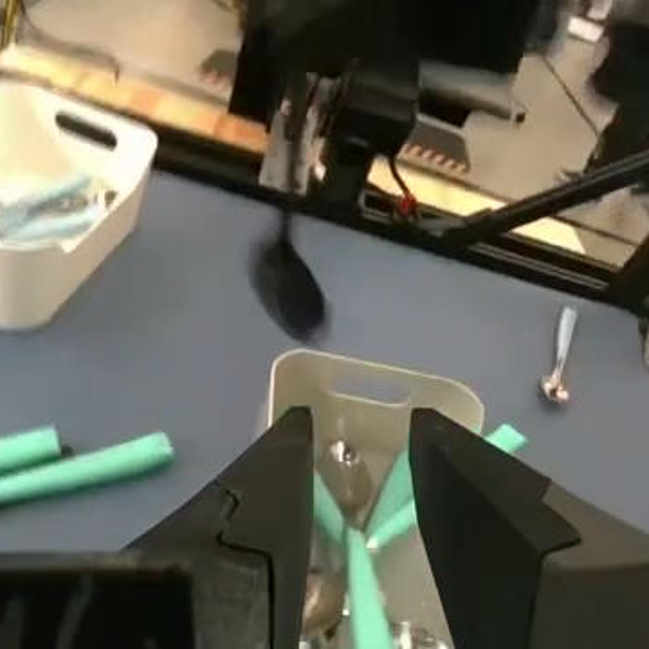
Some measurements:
- the thin black utensil @ column 289, row 289 distance from lens: 52.3 centimeters
- the thin black utensil @ column 289, row 289 lateral offset: 3.1 centimeters left
